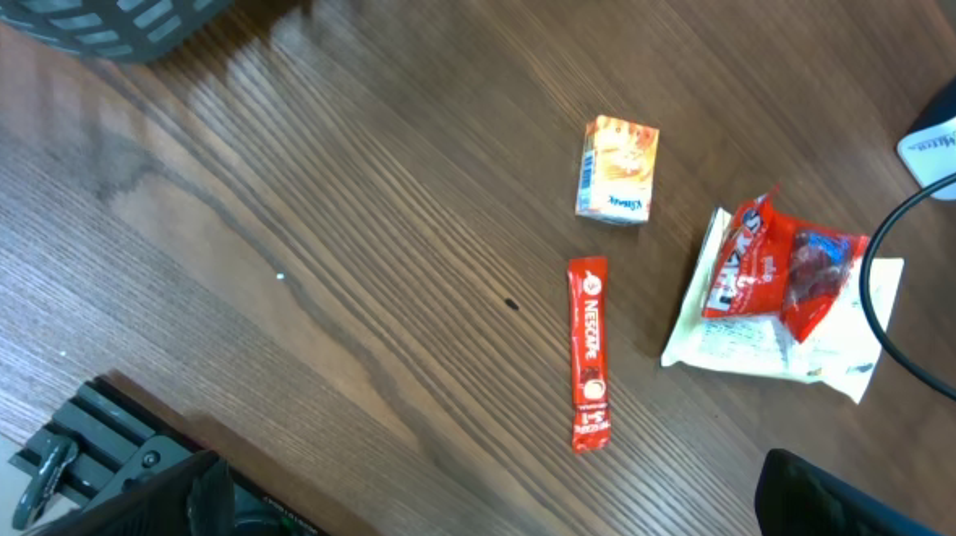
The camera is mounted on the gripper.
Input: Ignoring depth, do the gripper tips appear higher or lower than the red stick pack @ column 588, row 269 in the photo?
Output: lower
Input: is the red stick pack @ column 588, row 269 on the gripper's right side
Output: yes
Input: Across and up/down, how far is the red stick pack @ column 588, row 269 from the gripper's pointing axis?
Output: 0.074 m to the right and 0.093 m down
